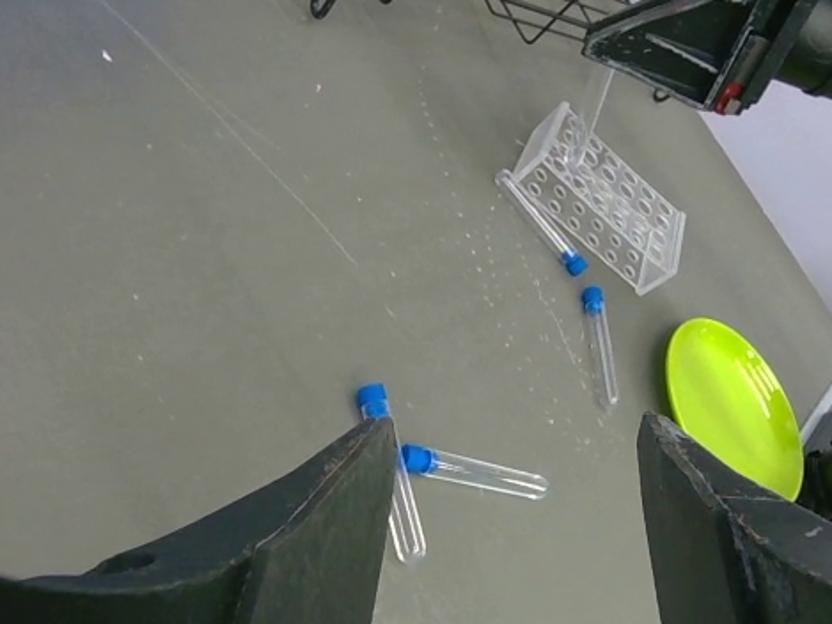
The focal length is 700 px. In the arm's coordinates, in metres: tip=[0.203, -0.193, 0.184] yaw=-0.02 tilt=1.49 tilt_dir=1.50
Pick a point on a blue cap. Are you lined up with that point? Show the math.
Blue cap: pixel (419, 460)
Where the gripper would land if it went straight down: (250, 600)
Error right in the image ≈ 0.061 m
Error up in the image ≈ 0.072 m
Image right, in the arm's axes = (cos(yaw), sin(yaw)) = (cos(-0.02), sin(-0.02)) = (1.000, -0.020)
Image up, in the arm's axes = (-sin(yaw), cos(yaw)) = (0.020, 1.000)
Move = error right × image right + error up × image up = 0.061 × (1.000, -0.020) + 0.072 × (0.020, 1.000) = (0.062, 0.071) m
Target = tip + move = (0.203, -0.193) + (0.062, 0.071) = (0.265, -0.122) m
Distance to move = √(0.062² + 0.071²) = 0.094 m
Lined up (within 0.02 m)? 0.094 ≥ 0.02, so no
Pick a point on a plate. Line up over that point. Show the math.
Plate: pixel (731, 405)
Where the gripper would land if it went straight down: (250, 600)
Error right in the image ≈ 0.325 m
Error up in the image ≈ 0.196 m
Image right, in the arm's axes = (cos(yaw), sin(yaw)) = (cos(-0.02), sin(-0.02)) = (1.000, -0.020)
Image up, in the arm's axes = (-sin(yaw), cos(yaw)) = (0.020, 1.000)
Move = error right × image right + error up × image up = 0.325 × (1.000, -0.020) + 0.196 × (0.020, 1.000) = (0.329, 0.190) m
Target = tip + move = (0.203, -0.193) + (0.329, 0.190) = (0.532, -0.003) m
Distance to move = √(0.329² + 0.190²) = 0.380 m
Lined up already (within 0.02 m)? 0.380 ≥ 0.02, so no
